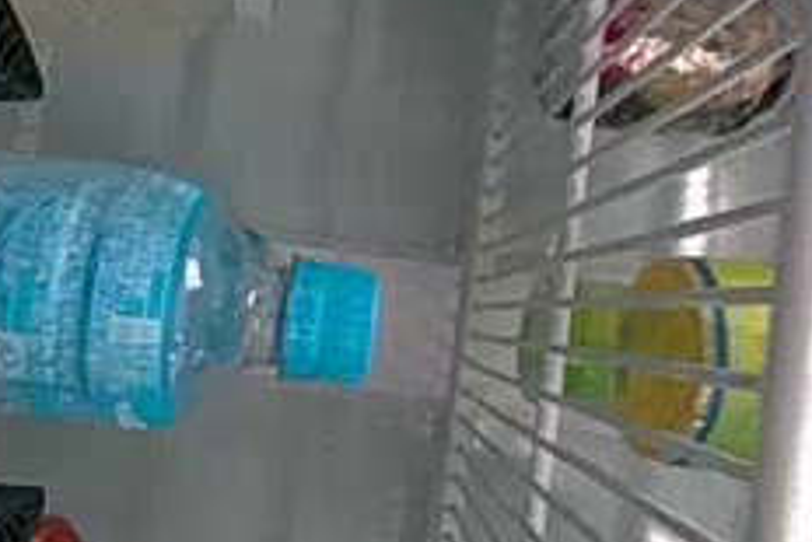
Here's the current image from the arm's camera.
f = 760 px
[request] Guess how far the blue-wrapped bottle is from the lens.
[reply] about 168 mm
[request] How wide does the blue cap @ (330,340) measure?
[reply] about 23 mm
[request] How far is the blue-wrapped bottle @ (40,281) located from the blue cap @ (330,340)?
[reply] about 70 mm
